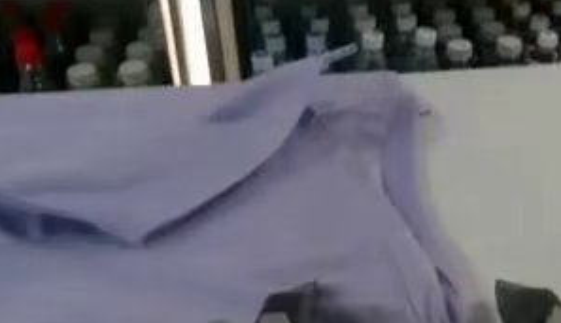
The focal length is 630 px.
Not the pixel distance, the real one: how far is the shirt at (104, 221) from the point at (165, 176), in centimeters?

4

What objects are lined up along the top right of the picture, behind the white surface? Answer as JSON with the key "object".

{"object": "bottles"}

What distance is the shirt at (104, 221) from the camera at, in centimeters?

28

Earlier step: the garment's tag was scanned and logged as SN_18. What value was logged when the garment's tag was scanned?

SN_18

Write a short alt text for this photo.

A pale purple garment lies spread on a white surface, with rows of capped bottles behind it.

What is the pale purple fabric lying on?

The pale purple fabric is lying on a white surface.

